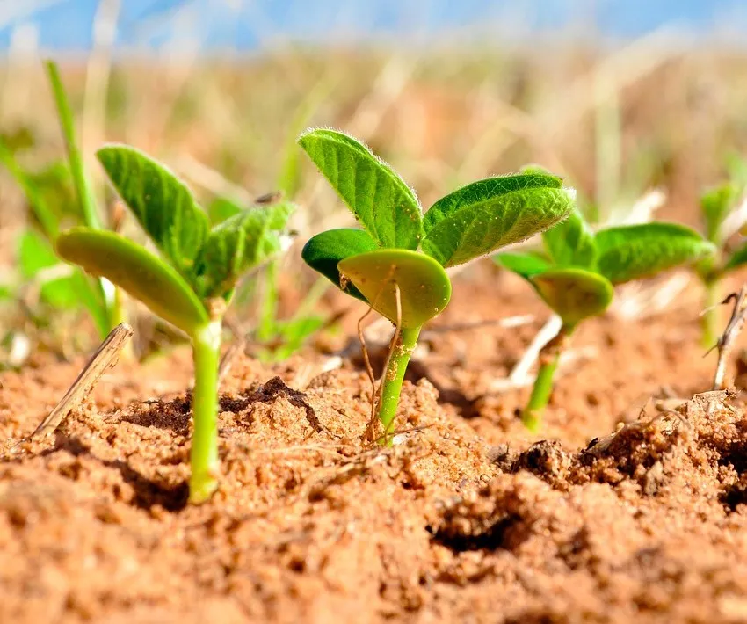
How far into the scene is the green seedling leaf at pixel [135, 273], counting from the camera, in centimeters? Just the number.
13

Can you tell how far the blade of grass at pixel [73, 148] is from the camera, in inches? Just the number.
8

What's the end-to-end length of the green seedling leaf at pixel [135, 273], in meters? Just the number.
0.02

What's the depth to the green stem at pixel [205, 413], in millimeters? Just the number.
132

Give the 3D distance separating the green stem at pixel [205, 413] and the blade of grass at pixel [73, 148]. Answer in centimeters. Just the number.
10

